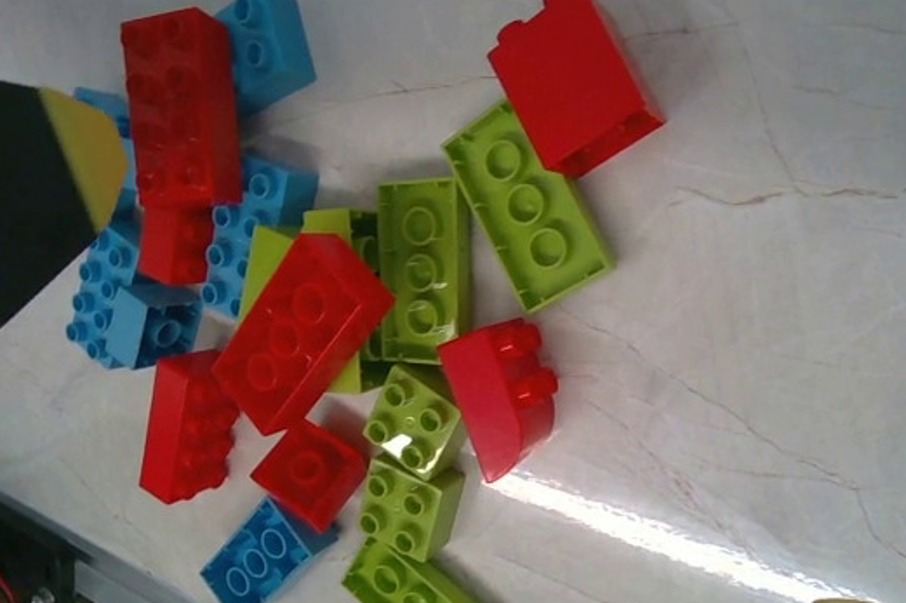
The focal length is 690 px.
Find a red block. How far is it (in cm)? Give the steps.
Pixel: (574, 75)
Edges: (534, 18), (612, 157)
Size in the image = sqrt((612 - 534)^2 + (157 - 18)^2) = 159 px
Real size: about 4.6 cm
Distance from the camera = focal length * real size / size in the image = 690 * 4.6 / 159 = 20.0 cm
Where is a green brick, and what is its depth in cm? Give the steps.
Pixel: (526, 205)
Edges: (482, 115), (571, 288)
Size in the image = sqrt((571 - 482)^2 + (288 - 115)^2) = 195 px
Real size: about 6.3 cm
Distance from the camera = focal length * real size / size in the image = 690 * 6.3 / 195 = 22.3 cm
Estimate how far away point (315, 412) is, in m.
0.291
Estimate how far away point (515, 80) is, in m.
0.193
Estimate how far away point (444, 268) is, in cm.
24.0
